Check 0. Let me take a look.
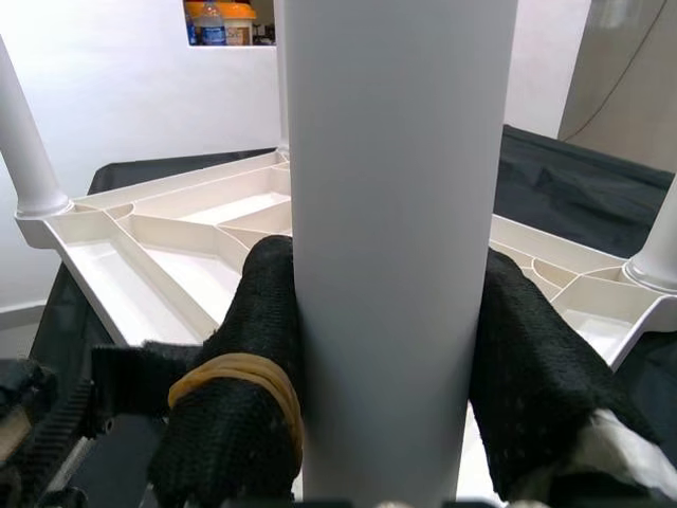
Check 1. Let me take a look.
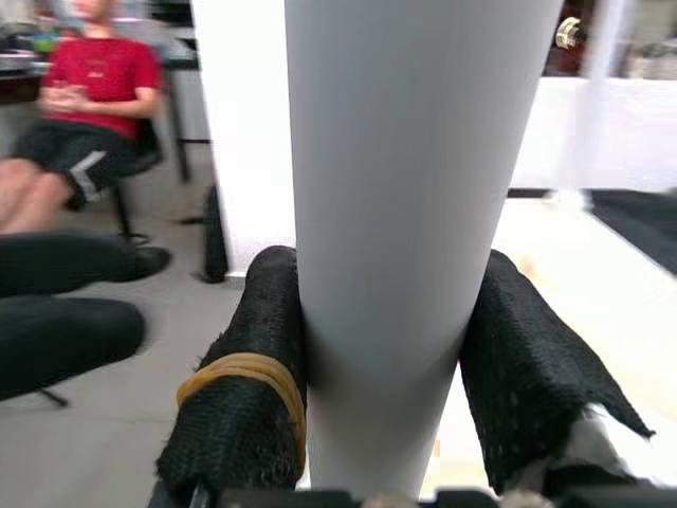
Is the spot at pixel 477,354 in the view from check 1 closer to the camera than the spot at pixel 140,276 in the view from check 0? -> Yes.
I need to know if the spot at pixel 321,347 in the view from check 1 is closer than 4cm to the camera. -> No.
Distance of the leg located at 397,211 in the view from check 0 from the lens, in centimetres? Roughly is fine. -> 6cm.
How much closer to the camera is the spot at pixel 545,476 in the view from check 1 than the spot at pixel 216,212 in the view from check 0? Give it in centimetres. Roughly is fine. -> 44cm.
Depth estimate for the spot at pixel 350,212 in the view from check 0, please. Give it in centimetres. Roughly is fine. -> 6cm.
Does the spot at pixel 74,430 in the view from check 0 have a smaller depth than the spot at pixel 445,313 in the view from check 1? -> No.
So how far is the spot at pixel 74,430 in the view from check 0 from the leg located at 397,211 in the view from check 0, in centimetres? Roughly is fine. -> 9cm.
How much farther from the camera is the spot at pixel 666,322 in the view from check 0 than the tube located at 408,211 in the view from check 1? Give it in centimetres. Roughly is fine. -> 27cm.
